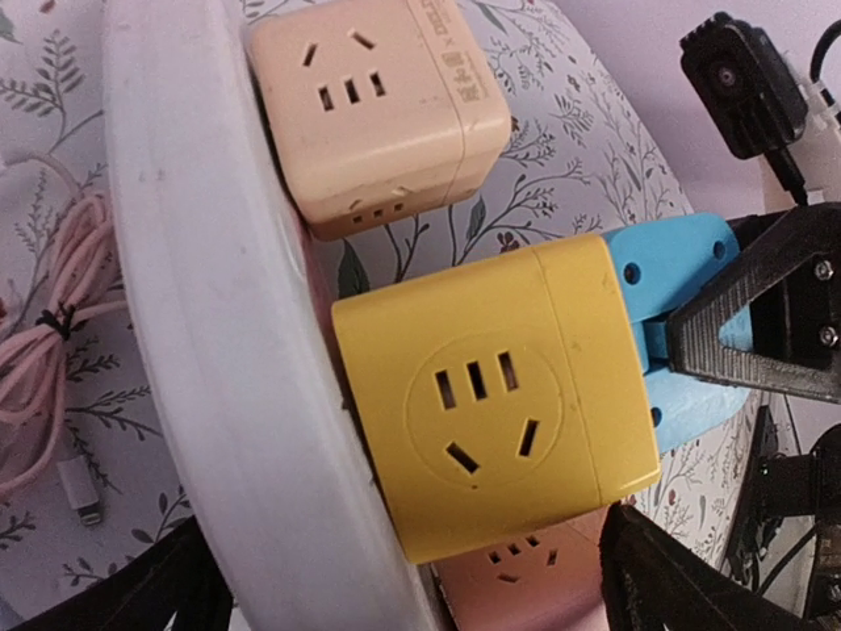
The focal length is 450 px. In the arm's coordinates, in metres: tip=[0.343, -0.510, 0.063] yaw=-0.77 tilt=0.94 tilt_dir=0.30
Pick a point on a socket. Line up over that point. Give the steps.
Socket: pixel (386, 108)
Going straight down, the gripper lands at: (418, 536)
Error right in the image ≈ -0.025 m
Error up in the image ≈ 0.089 m
Image right, in the arm's axes = (cos(yaw), sin(yaw)) = (cos(-0.77), sin(-0.77)) = (0.718, -0.696)
Image up, in the arm's axes = (-sin(yaw), cos(yaw)) = (0.696, 0.718)
Move = error right × image right + error up × image up = -0.025 × (0.718, -0.696) + 0.089 × (0.696, 0.718) = (0.044, 0.081) m
Target = tip + move = (0.343, -0.510) + (0.044, 0.081) = (0.387, -0.429) m
Length of the move = √(0.044² + 0.081²) = 0.092 m
Lined up before the move (within 0.02 m)? 0.092 ≥ 0.02, so no
